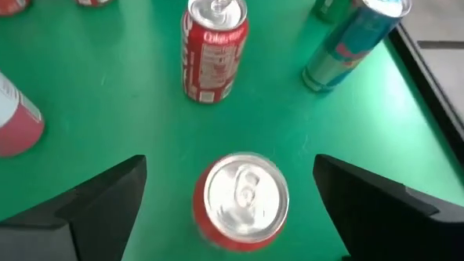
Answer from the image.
Q1. After a 30 centimeters push forward along its pointing axis, is the end effector still shy of the blue can located at <381, 9>?
(1) Yes
(2) No
A1. (2) No

Q2. Exercise: find the lateral displacement from the fingertips to the red canned beverage located at <3, 122>.
(1) right by 19.6 centimeters
(2) left by 19.6 centimeters
A2. (2) left by 19.6 centimeters

Q3. Advance the TCP 30 centimeters along its approach direction: would it remain short of the red canned beverage located at <3, 122>?
(1) Yes
(2) No
A3. (2) No

Q4. Exercise: find the lateral displacement from the fingertips to the blue can located at <381, 9>.
(1) right by 15.0 centimeters
(2) left by 15.0 centimeters
A4. (1) right by 15.0 centimeters

